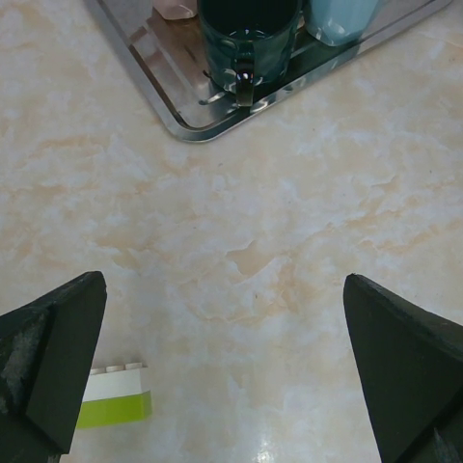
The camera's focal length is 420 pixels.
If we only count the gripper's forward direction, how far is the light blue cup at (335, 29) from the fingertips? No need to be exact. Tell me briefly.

13 inches ahead.

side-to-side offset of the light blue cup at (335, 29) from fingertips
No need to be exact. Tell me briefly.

From here, 4 inches to the right.

